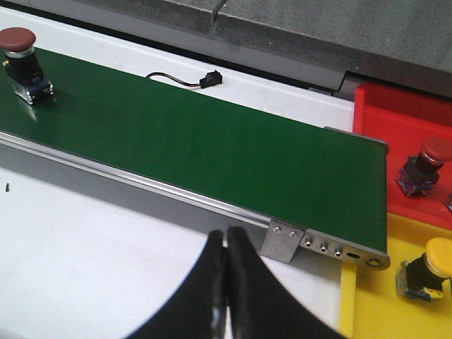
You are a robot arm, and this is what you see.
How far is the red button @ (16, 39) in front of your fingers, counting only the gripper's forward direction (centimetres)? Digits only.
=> 28.0
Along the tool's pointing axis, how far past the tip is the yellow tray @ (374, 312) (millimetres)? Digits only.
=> 180
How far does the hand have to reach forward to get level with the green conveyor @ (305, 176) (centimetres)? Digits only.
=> 24.6
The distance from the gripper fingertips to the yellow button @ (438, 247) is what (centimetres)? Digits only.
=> 28.7
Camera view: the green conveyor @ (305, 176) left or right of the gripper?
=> right
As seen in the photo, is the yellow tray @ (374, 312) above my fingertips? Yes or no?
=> no
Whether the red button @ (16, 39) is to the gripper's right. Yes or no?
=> no
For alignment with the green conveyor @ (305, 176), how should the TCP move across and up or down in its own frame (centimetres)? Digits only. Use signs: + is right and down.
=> [8.2, 7.5]
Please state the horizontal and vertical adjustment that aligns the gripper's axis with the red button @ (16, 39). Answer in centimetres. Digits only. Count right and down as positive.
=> [-21.7, -6.2]
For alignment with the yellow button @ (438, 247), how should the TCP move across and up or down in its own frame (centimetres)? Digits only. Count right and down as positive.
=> [19.3, 11.6]
